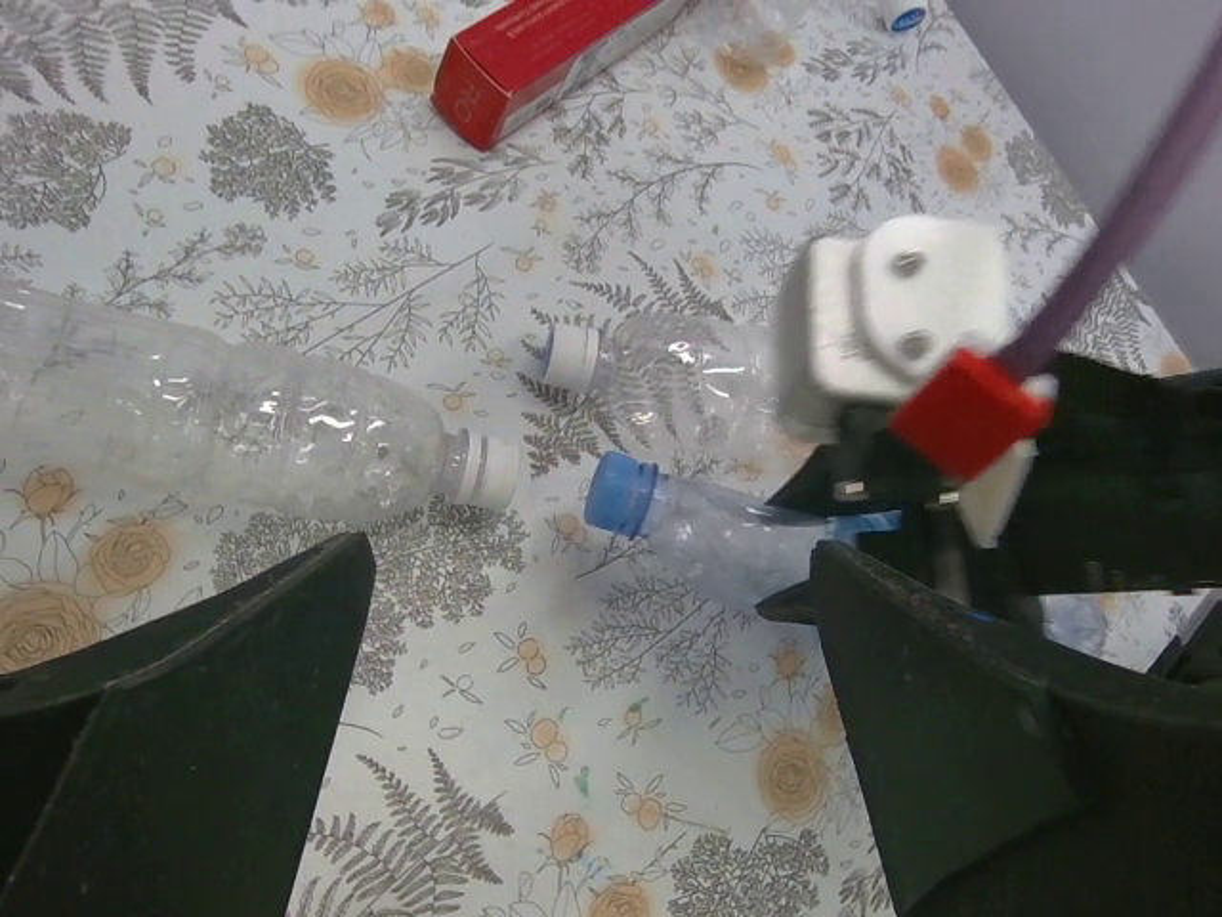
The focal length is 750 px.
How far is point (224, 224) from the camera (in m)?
0.340
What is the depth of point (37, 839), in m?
0.064
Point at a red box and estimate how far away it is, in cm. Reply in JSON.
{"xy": [537, 48], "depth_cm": 37.4}
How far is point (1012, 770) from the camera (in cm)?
7.8
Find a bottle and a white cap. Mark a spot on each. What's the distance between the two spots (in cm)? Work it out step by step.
Bottle: pixel (155, 402), depth ~ 26.8 cm
White cap: pixel (489, 469), depth ~ 30.5 cm
Difference across the image ~ 11.8 cm
Depth difference = 30.5 - 26.8 = 3.7 cm
Total distance = sqrt(difference across the image**2 + depth difference**2) = sqrt(11.8**2 + 3.7**2) = 12.4 cm
